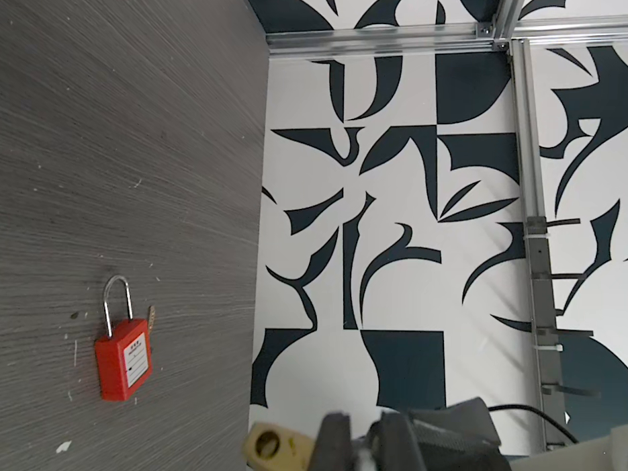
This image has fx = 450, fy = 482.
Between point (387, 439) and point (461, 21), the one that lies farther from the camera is point (461, 21).
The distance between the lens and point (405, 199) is 760 millimetres.
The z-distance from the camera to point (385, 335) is 741 millimetres.
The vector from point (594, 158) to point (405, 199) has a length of 321 millimetres.
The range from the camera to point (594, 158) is 700 millimetres.
